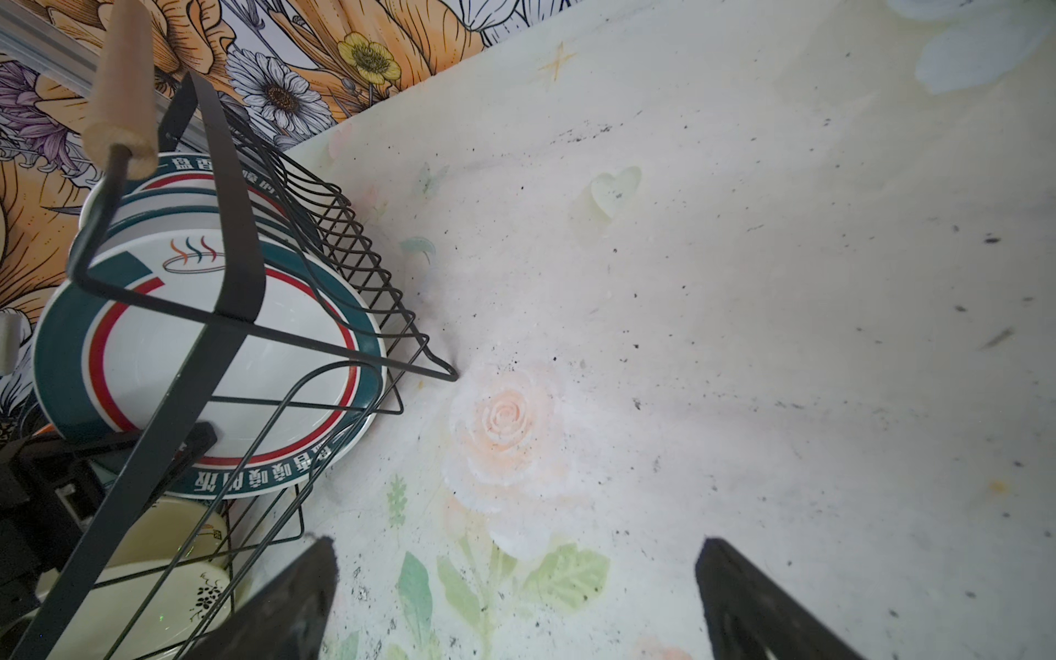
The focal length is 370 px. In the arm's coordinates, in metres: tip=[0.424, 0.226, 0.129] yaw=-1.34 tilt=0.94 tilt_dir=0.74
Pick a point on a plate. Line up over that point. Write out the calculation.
Plate: at (111, 351)
Going straight down, the gripper lands at: (640, 519)
Error right in the image ≈ -0.271 m
Error up in the image ≈ 0.090 m
Image right, in the arm's axes = (cos(yaw), sin(yaw)) = (cos(-1.34), sin(-1.34)) = (0.229, -0.973)
Image up, in the arm's axes = (-sin(yaw), cos(yaw)) = (0.973, 0.229)
Move = error right × image right + error up × image up = -0.271 × (0.229, -0.973) + 0.090 × (0.973, 0.229) = (0.026, 0.284) m
New position = tip + move = (0.424, 0.226) + (0.026, 0.284) = (0.450, 0.510) m
Distance to move = √(0.026² + 0.284²) = 0.285 m
Lined up before moving (within 0.02 m)? 0.285 ≥ 0.02, so no
